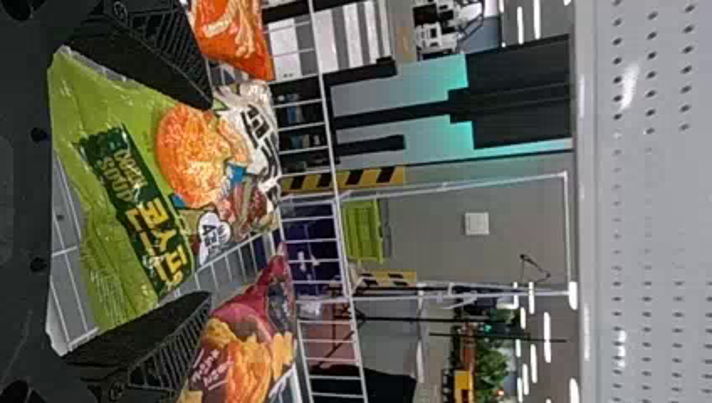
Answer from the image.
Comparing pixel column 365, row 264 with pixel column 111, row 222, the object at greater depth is pixel column 365, row 264.
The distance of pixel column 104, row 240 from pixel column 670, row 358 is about 0.490 m.
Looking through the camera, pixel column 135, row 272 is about 0.221 m away.
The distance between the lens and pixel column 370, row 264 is 2.220 m.
